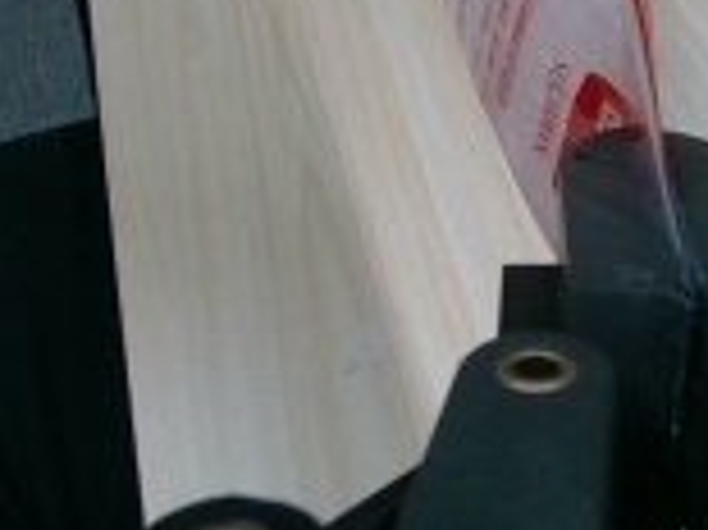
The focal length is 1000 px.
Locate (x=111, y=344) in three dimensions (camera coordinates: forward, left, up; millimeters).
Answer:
(434, 94, -30)

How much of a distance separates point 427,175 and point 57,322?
6.82 inches

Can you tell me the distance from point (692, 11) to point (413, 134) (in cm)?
12.3

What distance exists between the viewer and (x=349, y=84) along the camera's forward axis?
1.241 feet

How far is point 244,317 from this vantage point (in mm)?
338

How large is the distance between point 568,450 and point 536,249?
0.882 ft

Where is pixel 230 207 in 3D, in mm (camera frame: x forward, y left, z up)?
(360, 41, 21)

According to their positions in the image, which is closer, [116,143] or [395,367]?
[395,367]

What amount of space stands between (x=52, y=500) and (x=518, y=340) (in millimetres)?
376

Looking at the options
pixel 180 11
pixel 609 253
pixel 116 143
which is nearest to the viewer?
pixel 609 253

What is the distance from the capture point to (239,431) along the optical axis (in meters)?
0.319

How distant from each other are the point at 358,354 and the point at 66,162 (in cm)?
21.3

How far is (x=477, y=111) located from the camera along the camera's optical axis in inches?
14.26

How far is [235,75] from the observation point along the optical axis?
0.390 meters

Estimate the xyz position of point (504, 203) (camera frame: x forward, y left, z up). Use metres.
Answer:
(0.341, -0.053, 0.021)

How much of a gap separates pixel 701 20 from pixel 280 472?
22.7cm

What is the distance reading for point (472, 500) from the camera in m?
0.062

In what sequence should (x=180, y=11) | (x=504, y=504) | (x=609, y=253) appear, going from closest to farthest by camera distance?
(x=504, y=504) → (x=609, y=253) → (x=180, y=11)

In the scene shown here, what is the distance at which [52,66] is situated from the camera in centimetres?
123.7

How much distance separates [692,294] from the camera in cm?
8.0

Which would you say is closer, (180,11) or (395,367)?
(395,367)

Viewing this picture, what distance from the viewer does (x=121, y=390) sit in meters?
0.429
